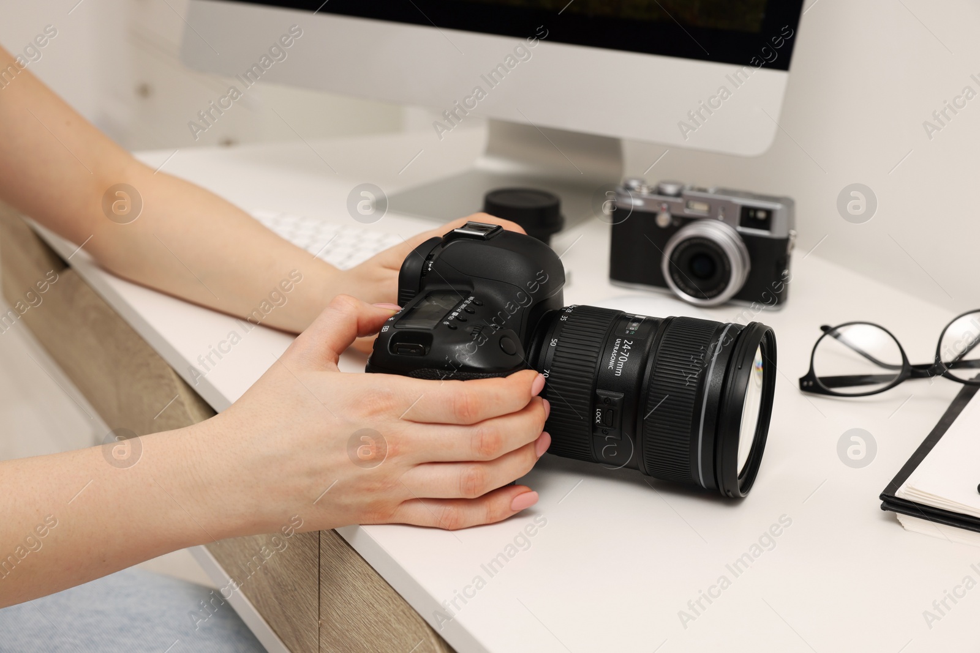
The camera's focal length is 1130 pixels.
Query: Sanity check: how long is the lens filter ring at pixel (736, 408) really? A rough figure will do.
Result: 84 millimeters
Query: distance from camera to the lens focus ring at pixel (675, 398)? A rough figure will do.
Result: 538 millimeters
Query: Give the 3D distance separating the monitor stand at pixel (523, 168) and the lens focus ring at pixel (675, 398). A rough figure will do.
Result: 492 millimeters
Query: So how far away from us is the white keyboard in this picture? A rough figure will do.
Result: 817 millimeters
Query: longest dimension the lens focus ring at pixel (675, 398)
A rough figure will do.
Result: 78 millimeters
